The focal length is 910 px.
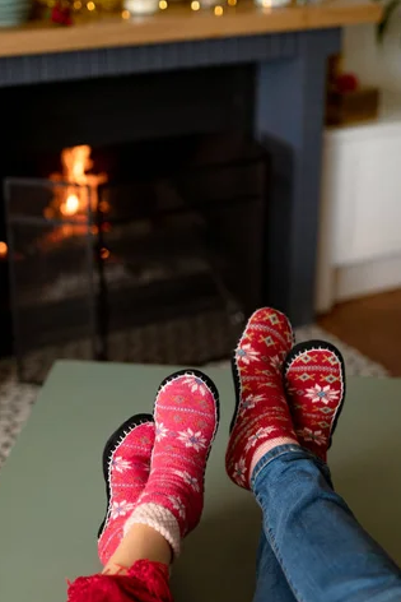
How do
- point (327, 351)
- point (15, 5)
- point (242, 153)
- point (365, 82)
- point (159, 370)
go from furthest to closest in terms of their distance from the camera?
point (365, 82) > point (242, 153) > point (15, 5) > point (159, 370) > point (327, 351)

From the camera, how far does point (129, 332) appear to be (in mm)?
2481

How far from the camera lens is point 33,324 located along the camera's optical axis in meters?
2.38

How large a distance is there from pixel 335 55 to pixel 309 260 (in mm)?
608

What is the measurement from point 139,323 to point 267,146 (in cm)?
64

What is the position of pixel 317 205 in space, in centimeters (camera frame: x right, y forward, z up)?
(33, 259, 27)

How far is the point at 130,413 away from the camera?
63.0 inches

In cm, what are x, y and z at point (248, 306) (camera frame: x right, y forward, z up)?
(14, 258, -2)

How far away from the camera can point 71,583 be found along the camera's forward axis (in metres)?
1.16

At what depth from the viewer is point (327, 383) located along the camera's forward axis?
1446mm

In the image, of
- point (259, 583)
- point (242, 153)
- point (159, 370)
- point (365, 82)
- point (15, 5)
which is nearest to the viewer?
point (259, 583)

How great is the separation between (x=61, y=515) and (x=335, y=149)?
1.57 metres

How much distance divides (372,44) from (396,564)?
2194 millimetres

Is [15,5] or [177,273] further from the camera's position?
[177,273]

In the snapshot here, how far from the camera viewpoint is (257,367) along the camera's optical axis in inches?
58.9

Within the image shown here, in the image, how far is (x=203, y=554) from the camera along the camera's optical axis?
1.28 meters

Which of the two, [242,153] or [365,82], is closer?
[242,153]

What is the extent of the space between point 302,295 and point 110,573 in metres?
1.66

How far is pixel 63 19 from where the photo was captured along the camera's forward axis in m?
2.10

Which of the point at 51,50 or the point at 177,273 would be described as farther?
the point at 177,273

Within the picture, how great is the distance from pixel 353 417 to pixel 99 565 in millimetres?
556

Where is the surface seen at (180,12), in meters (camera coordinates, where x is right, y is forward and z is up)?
(-0.05, 2.30, 0.73)

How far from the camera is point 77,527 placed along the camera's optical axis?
4.34 ft
